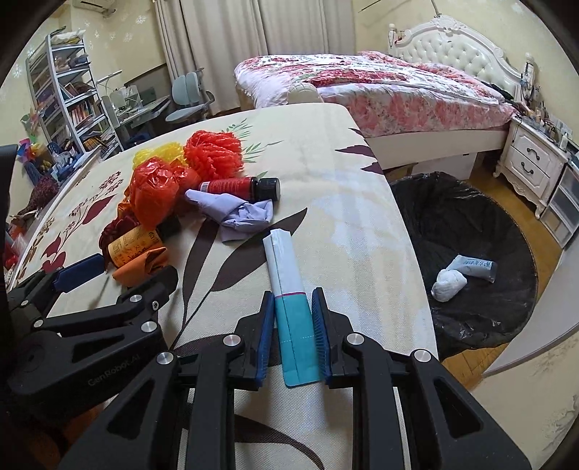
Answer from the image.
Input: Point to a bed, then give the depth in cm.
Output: (380, 87), 58 cm
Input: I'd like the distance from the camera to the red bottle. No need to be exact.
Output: About 17 cm.
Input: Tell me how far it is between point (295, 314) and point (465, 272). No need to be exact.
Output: I'd say 30 cm.
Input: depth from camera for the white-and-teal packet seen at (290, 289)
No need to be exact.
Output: I'd say 12 cm.
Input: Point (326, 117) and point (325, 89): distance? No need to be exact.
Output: Straight line: 38 cm.
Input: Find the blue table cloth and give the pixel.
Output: I can't spot any blue table cloth.
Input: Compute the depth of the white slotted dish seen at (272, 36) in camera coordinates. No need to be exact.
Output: I don't see the white slotted dish anywhere in the frame.
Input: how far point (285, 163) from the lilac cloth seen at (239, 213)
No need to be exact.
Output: My estimate is 9 cm.
